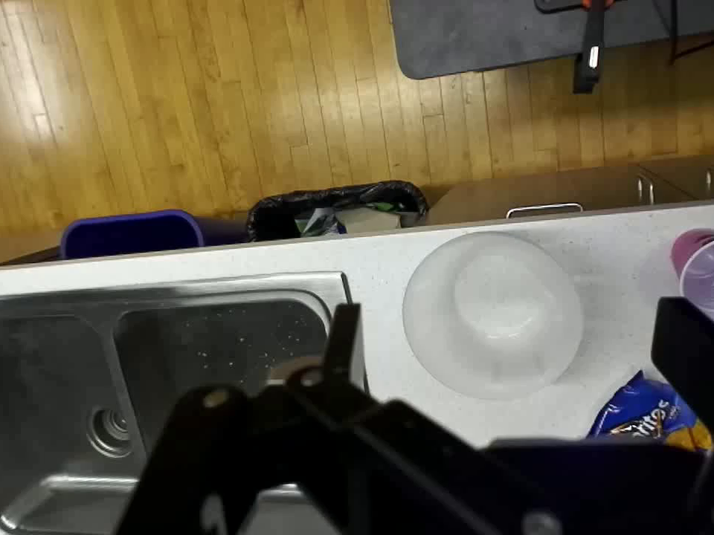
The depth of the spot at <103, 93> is 198.9 centimeters.
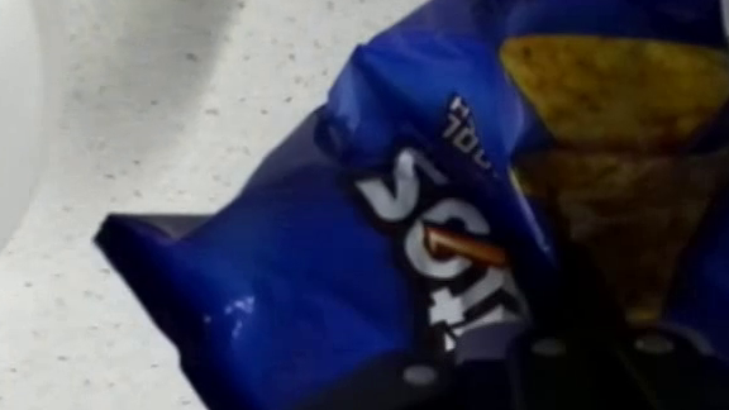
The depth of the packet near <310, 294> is 14.9 centimeters.
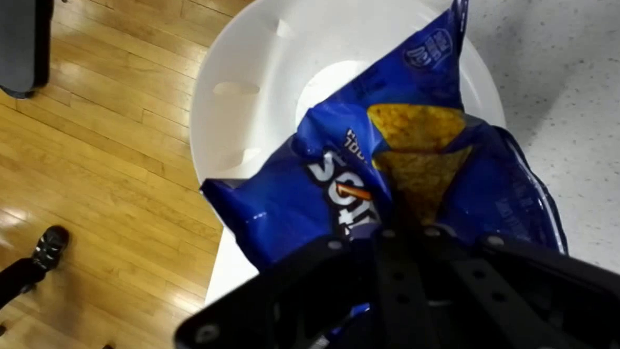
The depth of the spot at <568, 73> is 26.2 centimeters.
